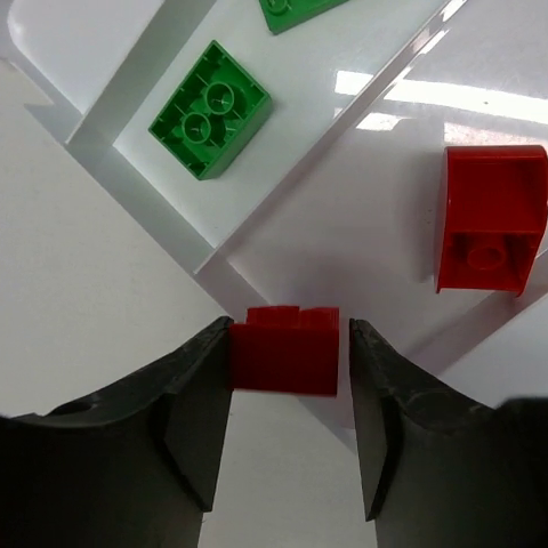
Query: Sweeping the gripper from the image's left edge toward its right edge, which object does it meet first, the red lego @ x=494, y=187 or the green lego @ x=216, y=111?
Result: the green lego
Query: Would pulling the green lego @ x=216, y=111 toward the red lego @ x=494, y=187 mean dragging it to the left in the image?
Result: no
